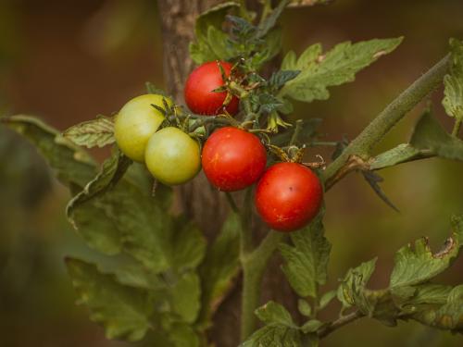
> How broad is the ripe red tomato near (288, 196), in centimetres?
I'd put it at 2.8 cm.
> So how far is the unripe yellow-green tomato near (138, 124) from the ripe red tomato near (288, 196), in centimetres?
Looks like 6.9 cm.
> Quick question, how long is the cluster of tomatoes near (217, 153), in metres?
That's around 0.089 m.
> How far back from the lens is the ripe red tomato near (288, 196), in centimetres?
I'd estimate 44.6 cm.
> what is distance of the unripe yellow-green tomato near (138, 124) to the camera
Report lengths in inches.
I'd say 17.9 in.
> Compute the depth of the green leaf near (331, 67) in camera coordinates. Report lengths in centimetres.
50.6 cm.
